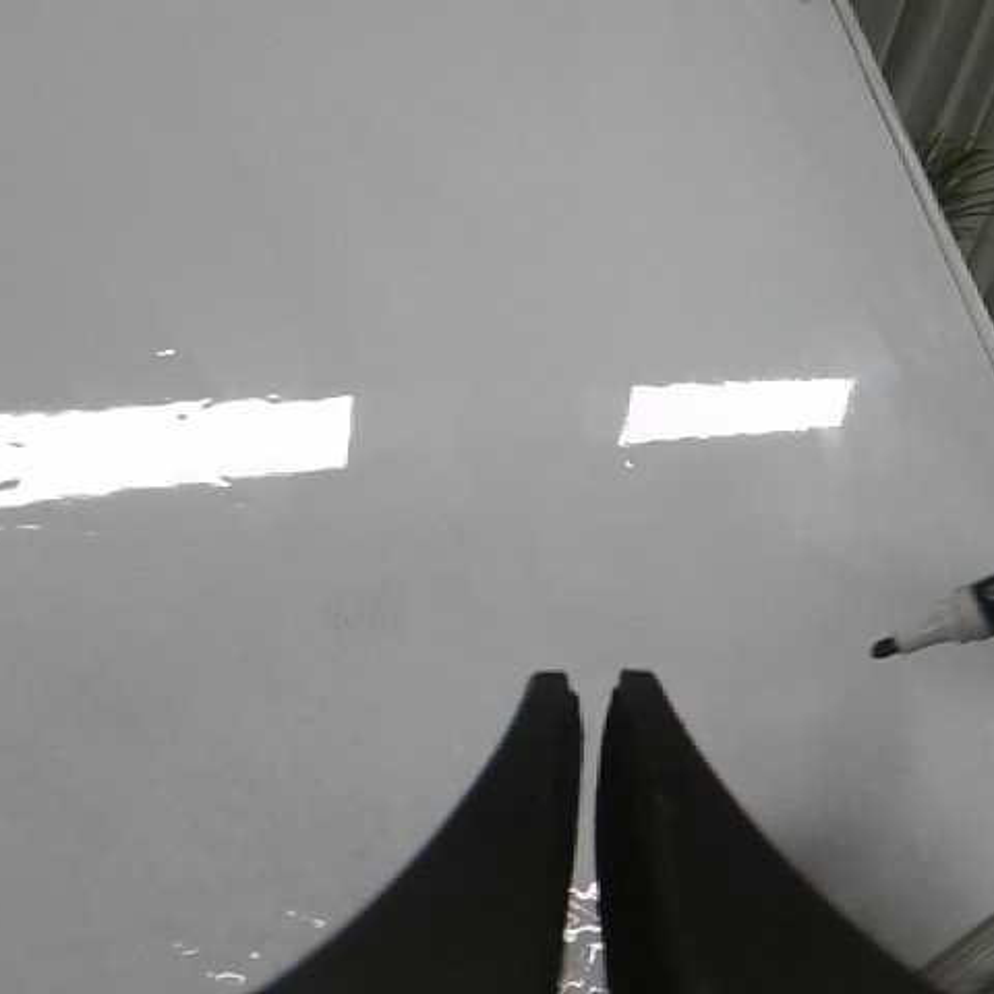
Input: Say whether the whiteboard seen at (x=317, y=290) is less than 20 inches from the pincer tips.
A. No
B. Yes
Output: B.
